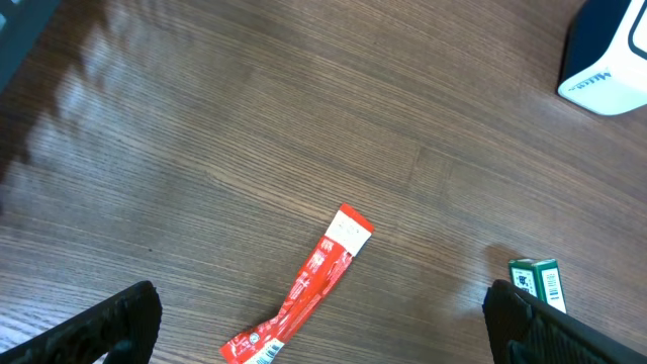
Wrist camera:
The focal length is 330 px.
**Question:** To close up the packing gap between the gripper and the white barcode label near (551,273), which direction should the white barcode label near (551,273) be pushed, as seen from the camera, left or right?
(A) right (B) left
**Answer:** (B) left

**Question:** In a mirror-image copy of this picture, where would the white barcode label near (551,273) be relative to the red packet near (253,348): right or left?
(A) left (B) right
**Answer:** (A) left

